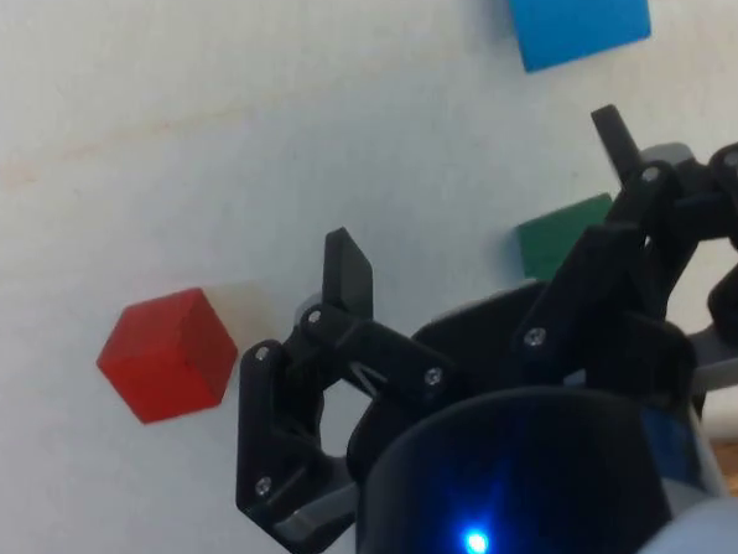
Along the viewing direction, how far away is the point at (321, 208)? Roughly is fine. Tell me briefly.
Somewhere near 39 cm.
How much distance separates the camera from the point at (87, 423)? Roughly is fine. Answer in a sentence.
The depth is 50 cm.
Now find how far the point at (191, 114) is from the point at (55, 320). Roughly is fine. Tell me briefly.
About 17 cm apart.
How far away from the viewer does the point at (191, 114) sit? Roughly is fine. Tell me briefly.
Roughly 37 cm from the viewpoint.
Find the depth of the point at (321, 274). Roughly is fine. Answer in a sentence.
The depth is 42 cm.
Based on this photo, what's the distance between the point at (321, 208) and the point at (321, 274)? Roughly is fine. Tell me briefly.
approx 4 cm
